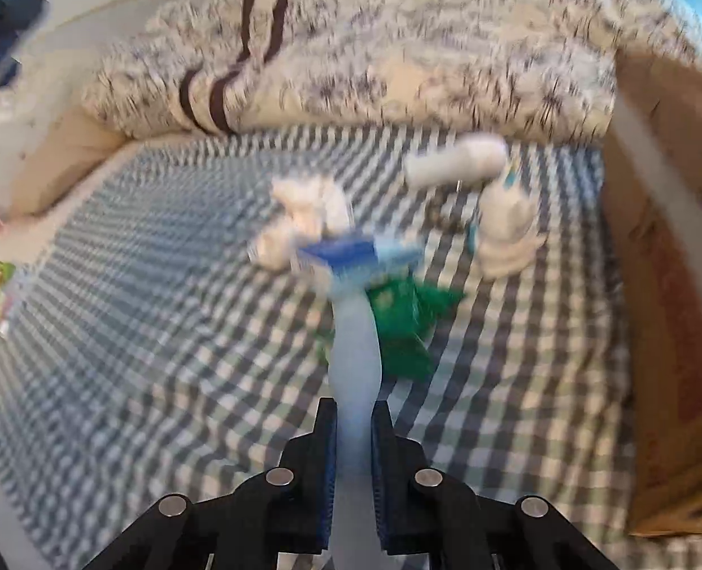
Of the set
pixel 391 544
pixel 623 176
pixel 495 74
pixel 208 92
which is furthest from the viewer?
pixel 208 92

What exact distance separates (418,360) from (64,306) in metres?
0.409

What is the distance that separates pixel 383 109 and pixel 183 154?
34.1cm

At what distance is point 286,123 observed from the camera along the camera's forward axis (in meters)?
0.434

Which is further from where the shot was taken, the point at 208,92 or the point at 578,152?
the point at 208,92

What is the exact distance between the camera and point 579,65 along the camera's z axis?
292mm

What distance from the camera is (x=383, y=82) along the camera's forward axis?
0.375 m

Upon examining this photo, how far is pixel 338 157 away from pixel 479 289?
0.240 meters

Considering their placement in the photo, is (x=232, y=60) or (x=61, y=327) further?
(x=232, y=60)

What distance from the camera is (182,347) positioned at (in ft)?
0.756

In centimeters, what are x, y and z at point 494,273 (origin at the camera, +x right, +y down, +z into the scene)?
(9.7, -0.9, 22.4)

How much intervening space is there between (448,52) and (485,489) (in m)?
0.450

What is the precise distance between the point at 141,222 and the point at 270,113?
228 mm

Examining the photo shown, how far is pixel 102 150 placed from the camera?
72.1 centimetres

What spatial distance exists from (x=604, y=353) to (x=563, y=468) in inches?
2.97

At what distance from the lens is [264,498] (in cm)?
6.5

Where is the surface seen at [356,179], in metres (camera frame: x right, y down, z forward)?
(0.006, -0.106, 0.341)

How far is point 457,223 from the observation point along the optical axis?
269 millimetres

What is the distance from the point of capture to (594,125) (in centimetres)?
28.1

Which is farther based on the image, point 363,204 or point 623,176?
point 363,204

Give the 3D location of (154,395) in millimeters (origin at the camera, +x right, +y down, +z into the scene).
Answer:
(-138, 74, 206)

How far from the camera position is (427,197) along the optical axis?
301mm

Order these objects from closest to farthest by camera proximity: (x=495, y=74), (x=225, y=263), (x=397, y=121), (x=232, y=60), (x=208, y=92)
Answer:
(x=225, y=263) < (x=495, y=74) < (x=397, y=121) < (x=208, y=92) < (x=232, y=60)
